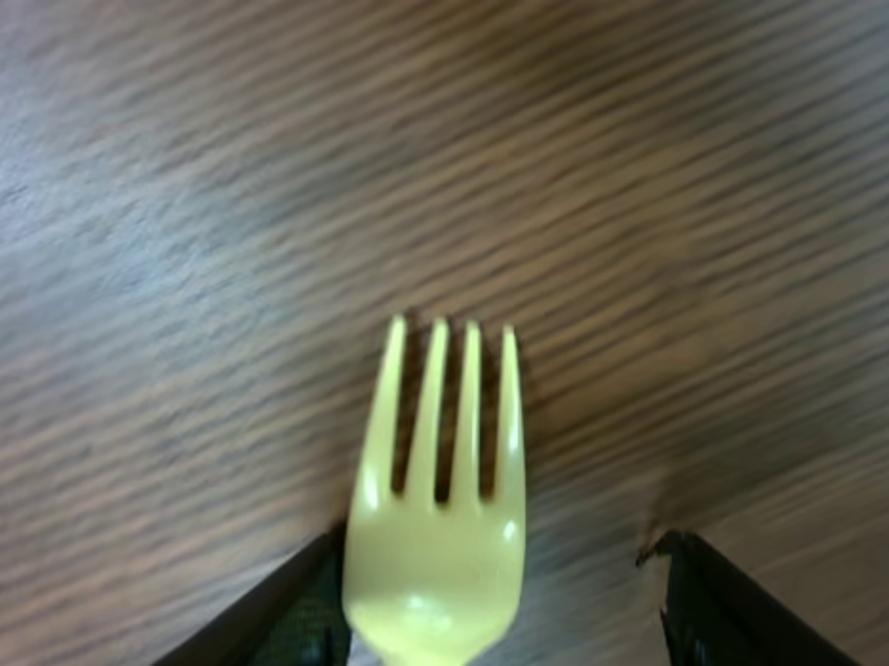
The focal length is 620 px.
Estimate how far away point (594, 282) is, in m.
0.09
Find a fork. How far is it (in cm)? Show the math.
Pixel: (434, 552)
Edge pixels: (353, 499), (524, 507)
Span in the image = sqrt((524 - 353)^2 + (507 - 499)^2) = 171 px
Real span ≈ 2.6 cm
Distance from the camera = focal length * real span / span in the image = 620 * 2.6 / 171 = 9.4 cm
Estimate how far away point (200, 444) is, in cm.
9.0
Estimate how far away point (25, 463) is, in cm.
8.9
